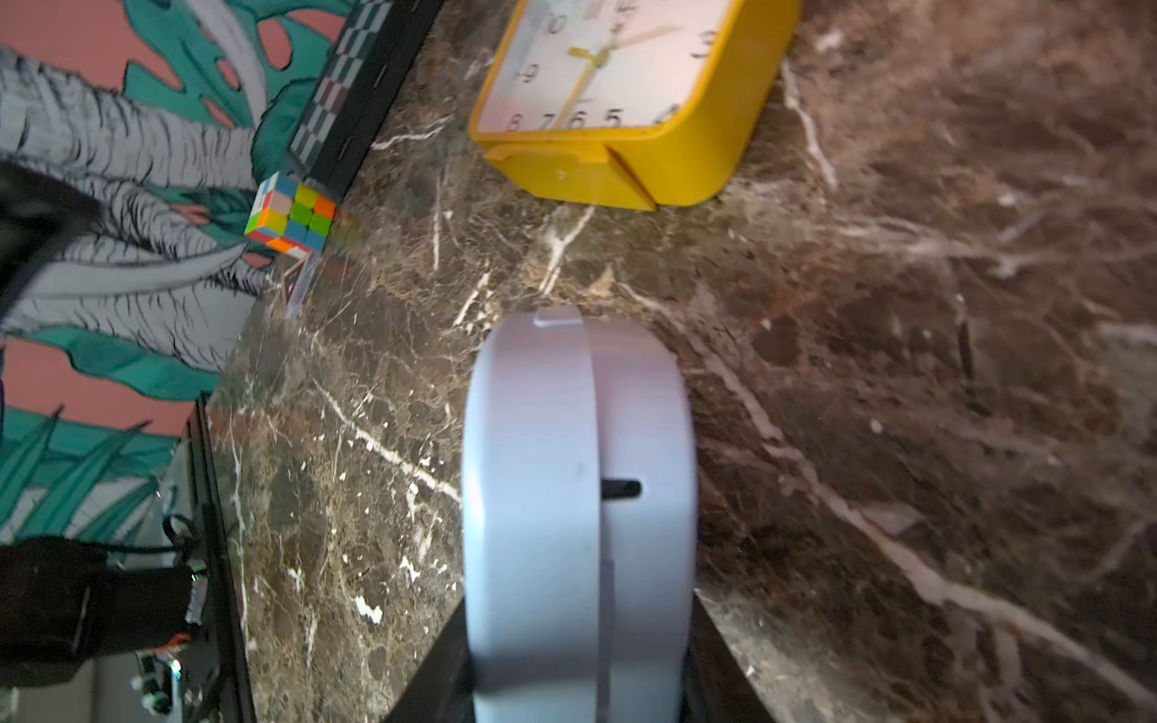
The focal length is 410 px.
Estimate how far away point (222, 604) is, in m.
0.36
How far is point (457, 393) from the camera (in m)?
0.24
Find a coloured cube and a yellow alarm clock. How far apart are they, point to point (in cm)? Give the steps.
Coloured cube: pixel (291, 214), depth ≈ 40.9 cm
Yellow alarm clock: pixel (624, 91), depth ≈ 18.1 cm
Gap across the image ≈ 30.9 cm
Depth gap = 40.9 - 18.1 = 22.8 cm
Straight-line distance = √(gap across the image² + depth gap²) = √(30.9² + 22.8²) = 38.4 cm
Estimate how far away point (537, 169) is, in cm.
20.4
